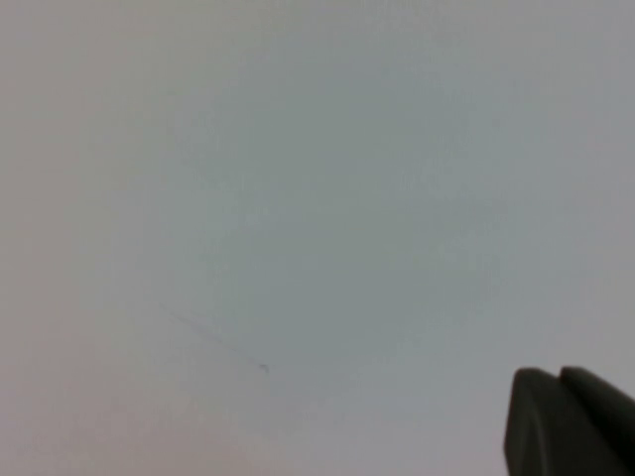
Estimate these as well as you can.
How far does the camera sit from pixel (x=513, y=437)?
Approximately 114 mm.
How far away does pixel (x=567, y=383) sit from the point where this was shot?
I'd estimate 107 mm.
Is pixel (x=561, y=405) less than 54 mm from the camera? (Y/N)
N
